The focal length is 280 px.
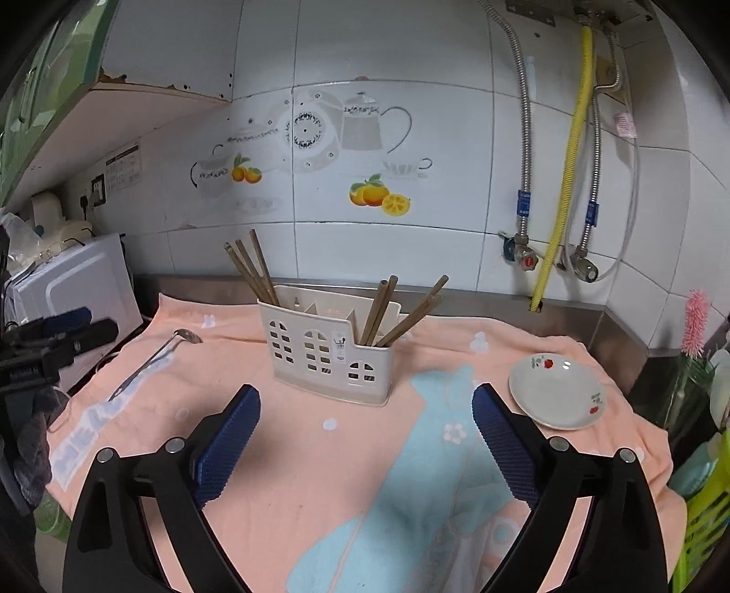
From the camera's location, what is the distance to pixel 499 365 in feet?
1.520

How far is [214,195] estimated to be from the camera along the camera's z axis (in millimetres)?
460

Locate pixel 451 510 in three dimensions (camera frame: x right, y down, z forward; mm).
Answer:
(98, 223, 244)

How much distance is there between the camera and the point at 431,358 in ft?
1.621

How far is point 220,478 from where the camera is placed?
7.1 centimetres

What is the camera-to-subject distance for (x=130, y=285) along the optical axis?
19.44 inches

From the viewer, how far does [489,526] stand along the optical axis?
21.7 cm

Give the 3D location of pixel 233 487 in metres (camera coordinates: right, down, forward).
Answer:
(-0.156, 0.212, 0.260)

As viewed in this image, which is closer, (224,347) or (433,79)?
(433,79)

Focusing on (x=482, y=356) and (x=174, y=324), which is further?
(x=174, y=324)

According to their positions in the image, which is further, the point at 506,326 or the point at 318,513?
the point at 506,326

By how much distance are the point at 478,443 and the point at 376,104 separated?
0.525 meters

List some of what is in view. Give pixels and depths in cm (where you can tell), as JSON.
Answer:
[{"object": "small white plate", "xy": [557, 392], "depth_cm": 38.3}, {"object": "yellow hose", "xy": [567, 183], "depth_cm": 32.0}, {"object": "peach towel", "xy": [320, 479], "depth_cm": 28.6}, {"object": "cream utensil holder", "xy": [331, 349], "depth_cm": 36.4}, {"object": "white appliance", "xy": [69, 292]}, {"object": "metal ladle", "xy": [151, 361], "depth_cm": 42.6}]

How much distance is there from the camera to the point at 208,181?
1.465 feet

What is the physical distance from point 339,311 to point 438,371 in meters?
0.203

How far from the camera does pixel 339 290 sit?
492 mm

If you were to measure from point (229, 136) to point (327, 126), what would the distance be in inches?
7.47

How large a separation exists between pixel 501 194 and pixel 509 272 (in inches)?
5.55
